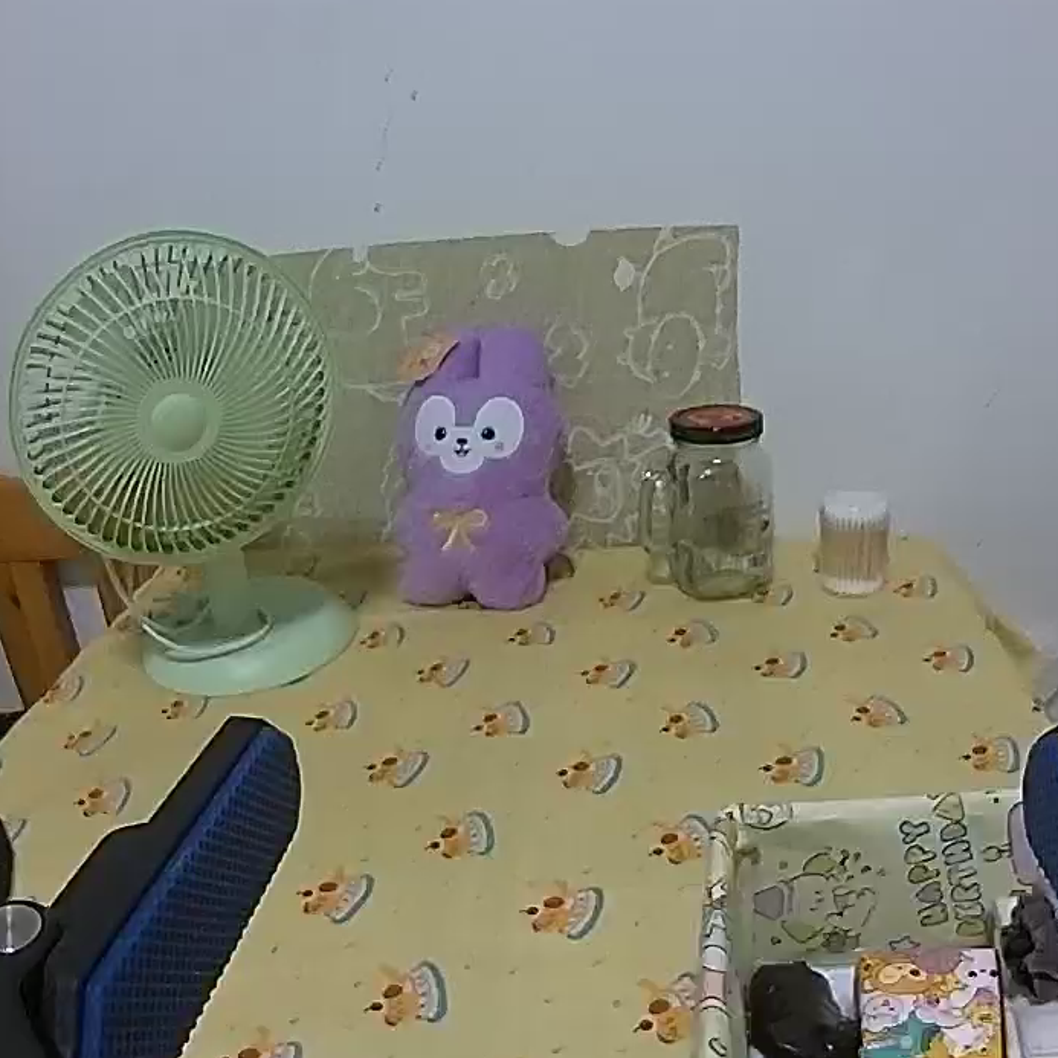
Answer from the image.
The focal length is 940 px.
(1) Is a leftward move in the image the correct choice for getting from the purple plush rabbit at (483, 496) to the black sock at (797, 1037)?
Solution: No
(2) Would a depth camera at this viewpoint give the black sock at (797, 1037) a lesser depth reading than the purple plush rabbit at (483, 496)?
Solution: Yes
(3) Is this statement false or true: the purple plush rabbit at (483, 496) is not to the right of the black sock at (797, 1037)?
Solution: True
